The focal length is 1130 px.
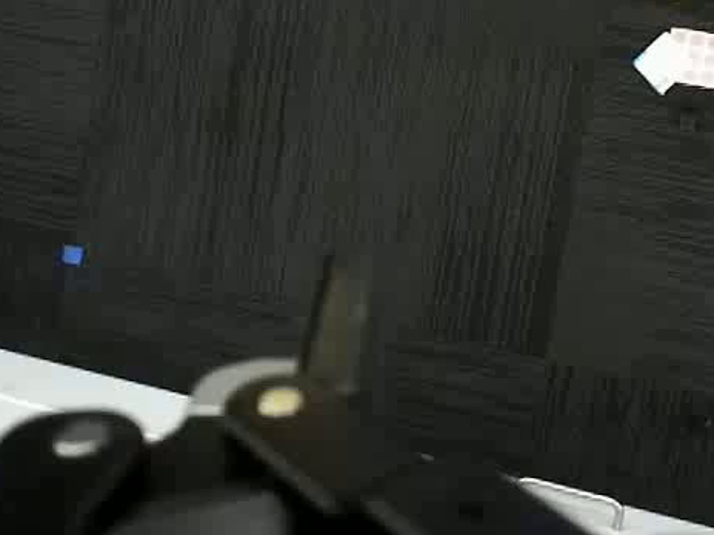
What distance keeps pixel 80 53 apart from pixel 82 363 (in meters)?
0.40

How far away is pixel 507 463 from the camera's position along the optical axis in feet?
4.33

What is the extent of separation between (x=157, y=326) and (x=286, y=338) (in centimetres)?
17.4

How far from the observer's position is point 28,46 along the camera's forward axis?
1.47 m

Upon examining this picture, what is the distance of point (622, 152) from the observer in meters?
1.23

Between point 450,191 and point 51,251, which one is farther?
point 51,251

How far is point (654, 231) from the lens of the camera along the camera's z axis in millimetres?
1229

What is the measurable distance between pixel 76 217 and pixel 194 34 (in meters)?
0.28

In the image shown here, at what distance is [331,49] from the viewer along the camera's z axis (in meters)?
1.33

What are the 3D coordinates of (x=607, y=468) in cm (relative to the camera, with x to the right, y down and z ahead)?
(28.6, 22.8, 128.1)

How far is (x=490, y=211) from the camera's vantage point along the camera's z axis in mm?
1289

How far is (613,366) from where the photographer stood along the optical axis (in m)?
1.26

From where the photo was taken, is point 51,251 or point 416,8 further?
point 51,251

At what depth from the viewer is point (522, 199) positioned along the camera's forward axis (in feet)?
4.18

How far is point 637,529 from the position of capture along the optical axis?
3.584 ft

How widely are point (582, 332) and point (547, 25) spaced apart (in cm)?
35.1

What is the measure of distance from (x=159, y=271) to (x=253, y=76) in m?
0.28

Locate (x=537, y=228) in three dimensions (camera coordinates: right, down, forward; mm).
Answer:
(207, -45, 1274)

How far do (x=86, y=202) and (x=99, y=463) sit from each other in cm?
140.1

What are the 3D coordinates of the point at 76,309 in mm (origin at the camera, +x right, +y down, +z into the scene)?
(-353, 51, 1496)
